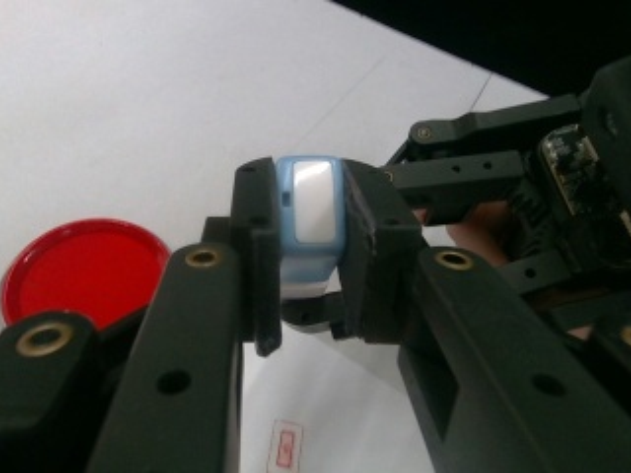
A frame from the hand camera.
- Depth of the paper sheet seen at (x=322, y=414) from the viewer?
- The range from the camera to the paper sheet seen at (x=322, y=414) is 19.5 cm.
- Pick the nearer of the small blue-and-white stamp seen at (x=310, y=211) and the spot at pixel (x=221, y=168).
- Out of the small blue-and-white stamp seen at (x=310, y=211) and the spot at pixel (x=221, y=168), closest to the camera is the small blue-and-white stamp seen at (x=310, y=211).
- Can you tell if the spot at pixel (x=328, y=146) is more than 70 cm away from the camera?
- No.
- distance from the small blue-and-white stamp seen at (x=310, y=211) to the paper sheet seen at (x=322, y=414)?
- The vector from the small blue-and-white stamp seen at (x=310, y=211) to the paper sheet seen at (x=322, y=414) has a length of 12.6 cm.
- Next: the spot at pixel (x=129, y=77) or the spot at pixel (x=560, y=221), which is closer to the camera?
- In the comparison between the spot at pixel (x=129, y=77) and the spot at pixel (x=560, y=221), the closer to the camera is the spot at pixel (x=560, y=221).
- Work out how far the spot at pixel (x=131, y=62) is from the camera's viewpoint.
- The camera sees the spot at pixel (x=131, y=62) at a depth of 31.4 cm.
